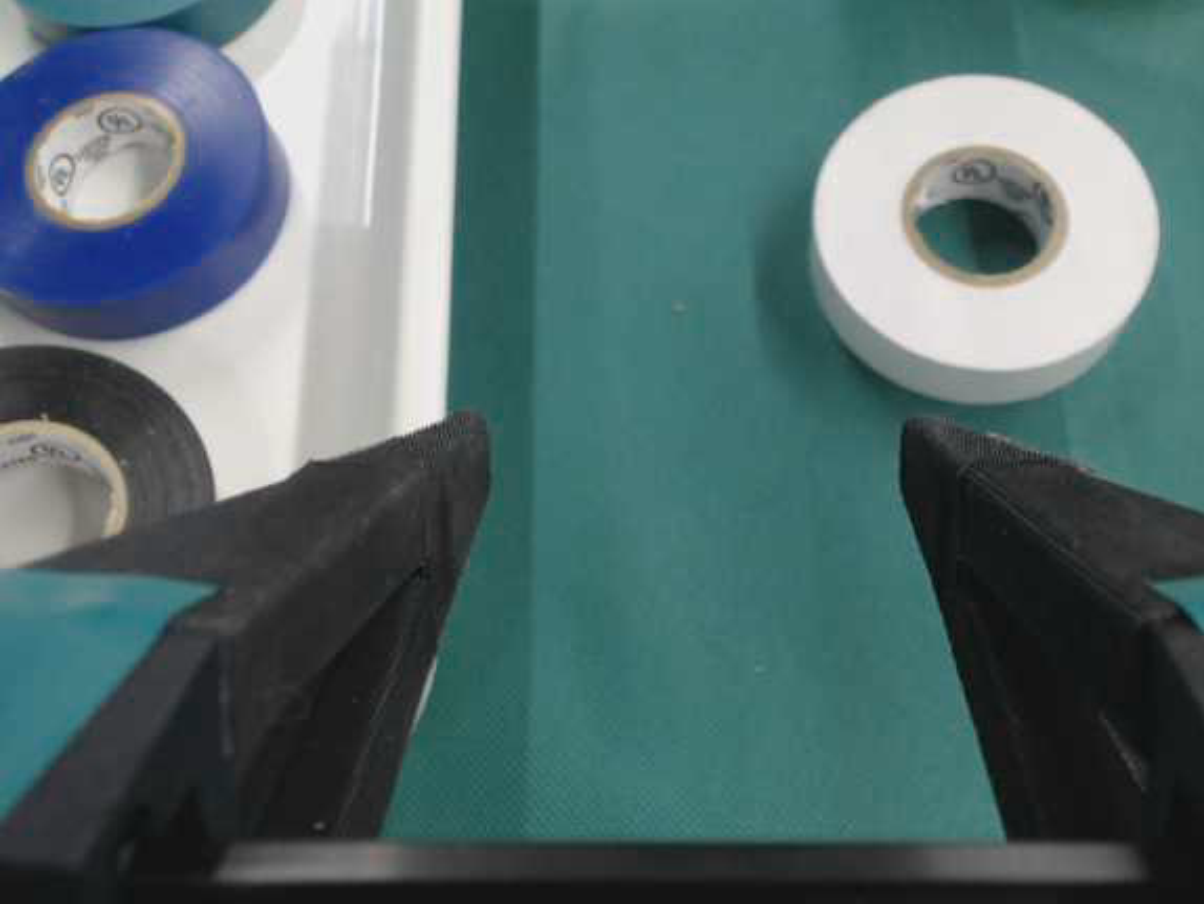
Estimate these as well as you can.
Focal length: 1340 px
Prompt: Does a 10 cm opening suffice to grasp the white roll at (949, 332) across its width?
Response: Yes

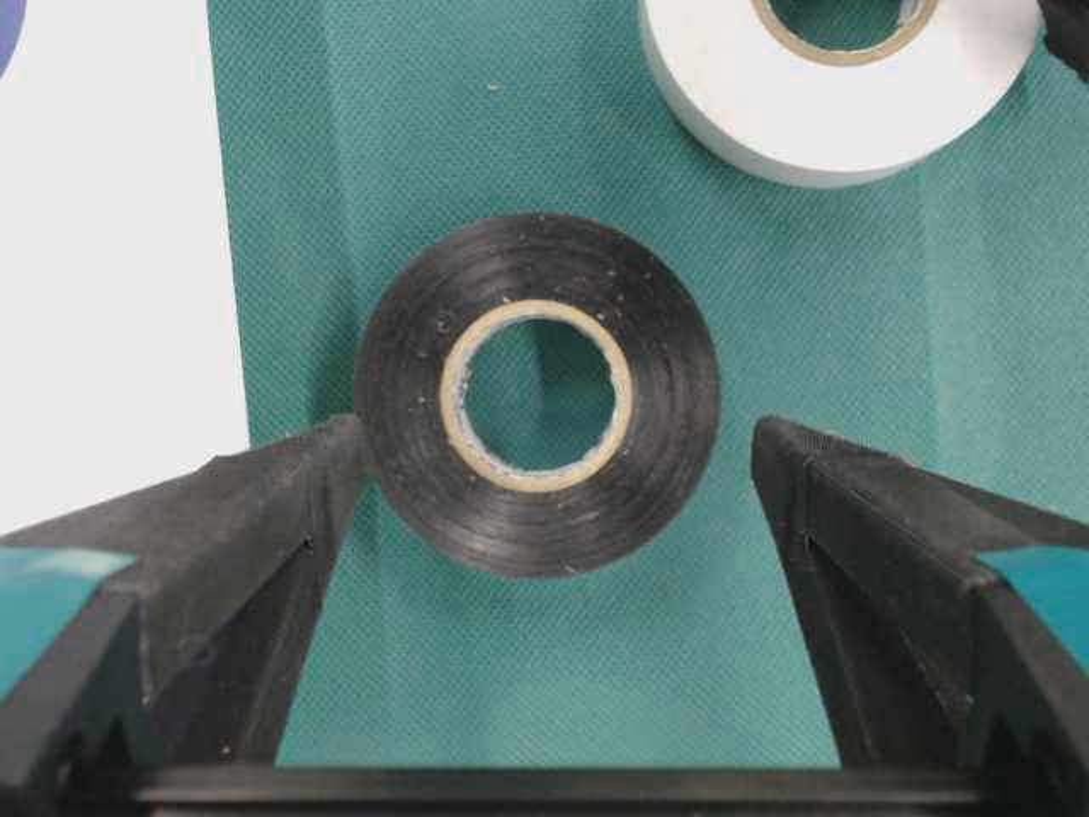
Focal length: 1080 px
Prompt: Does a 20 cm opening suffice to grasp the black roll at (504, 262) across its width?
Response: Yes

